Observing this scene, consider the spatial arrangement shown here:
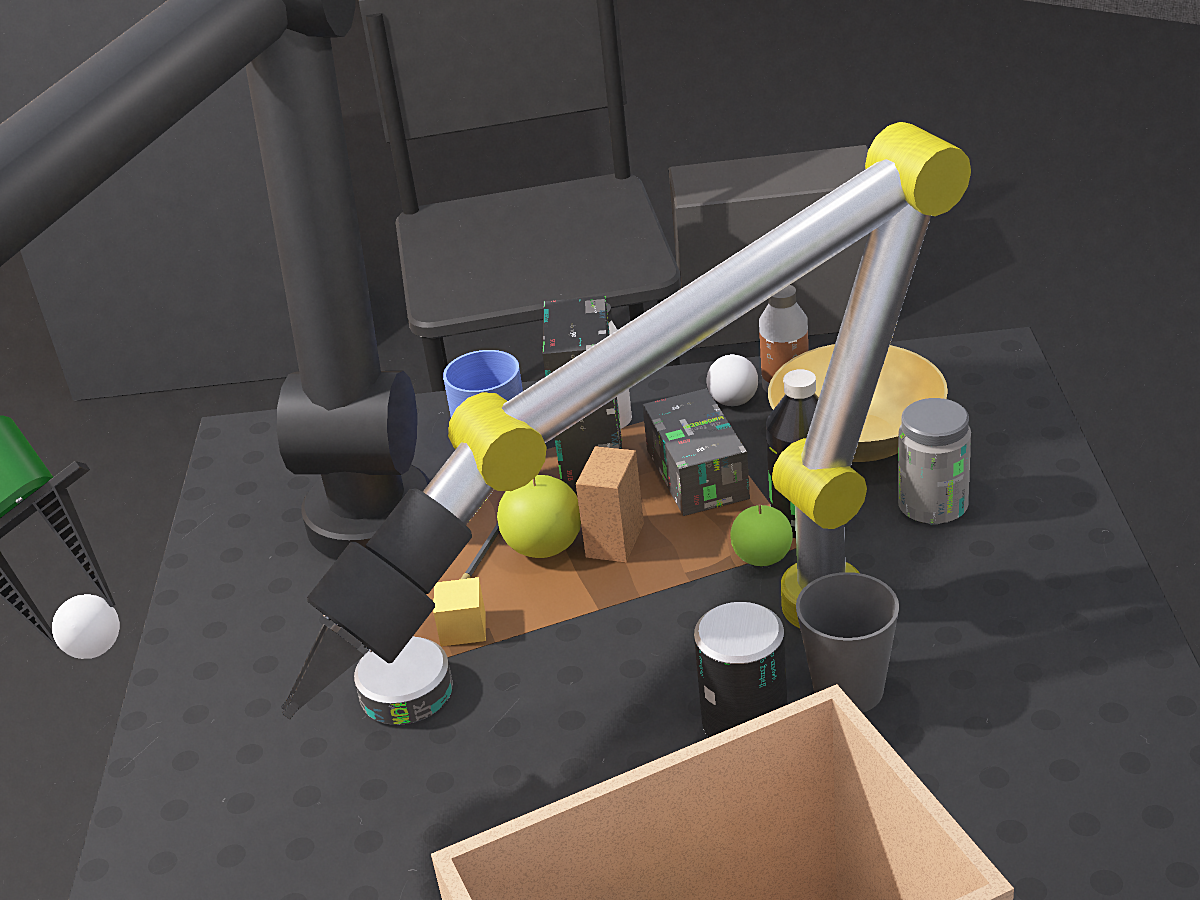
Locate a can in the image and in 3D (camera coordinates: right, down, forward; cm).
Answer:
(739, 665), at (11.3, 17.4, 130.6)

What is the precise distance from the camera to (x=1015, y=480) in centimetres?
162.9

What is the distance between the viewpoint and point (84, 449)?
3.171 metres

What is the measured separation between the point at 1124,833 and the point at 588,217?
1705 mm

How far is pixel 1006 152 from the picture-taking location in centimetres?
379.5

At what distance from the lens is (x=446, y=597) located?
1.505 metres

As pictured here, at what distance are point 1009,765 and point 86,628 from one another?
2.422 feet

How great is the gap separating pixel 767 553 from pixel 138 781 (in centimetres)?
60.5

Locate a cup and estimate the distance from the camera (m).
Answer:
[848, 617], 1.410 m

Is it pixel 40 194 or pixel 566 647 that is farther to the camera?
pixel 566 647

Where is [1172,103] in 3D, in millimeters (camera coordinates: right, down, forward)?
(1387, -840, 3914)

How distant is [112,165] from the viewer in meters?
1.245

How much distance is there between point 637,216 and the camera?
8.993 ft

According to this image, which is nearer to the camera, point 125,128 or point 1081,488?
point 125,128

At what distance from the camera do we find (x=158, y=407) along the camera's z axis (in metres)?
3.268

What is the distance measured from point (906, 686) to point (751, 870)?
309mm

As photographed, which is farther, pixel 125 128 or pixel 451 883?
pixel 125 128

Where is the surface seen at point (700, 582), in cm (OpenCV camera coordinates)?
(9.7, 12.7, 155.1)

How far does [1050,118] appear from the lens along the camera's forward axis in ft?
12.847
